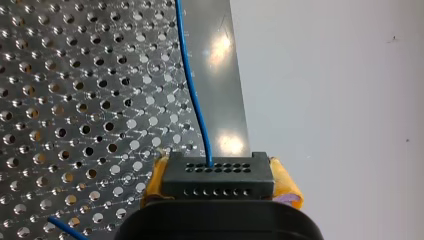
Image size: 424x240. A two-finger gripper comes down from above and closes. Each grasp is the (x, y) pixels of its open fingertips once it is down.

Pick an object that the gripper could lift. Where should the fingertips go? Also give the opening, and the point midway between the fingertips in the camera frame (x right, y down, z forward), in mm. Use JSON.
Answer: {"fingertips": [[166, 50], [196, 48]], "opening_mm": 28, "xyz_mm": [-30, -75, 287]}

